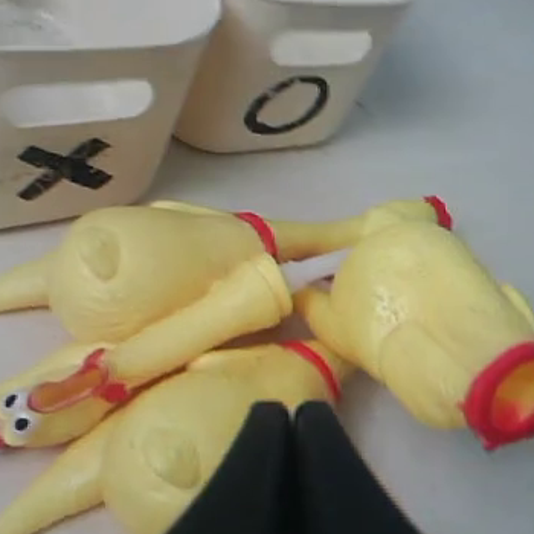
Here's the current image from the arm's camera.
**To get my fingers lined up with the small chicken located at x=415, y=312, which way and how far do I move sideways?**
58 millimeters right

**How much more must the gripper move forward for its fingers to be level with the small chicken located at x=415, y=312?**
About 217 millimeters

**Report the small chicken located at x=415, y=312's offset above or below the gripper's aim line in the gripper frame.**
76 millimeters down

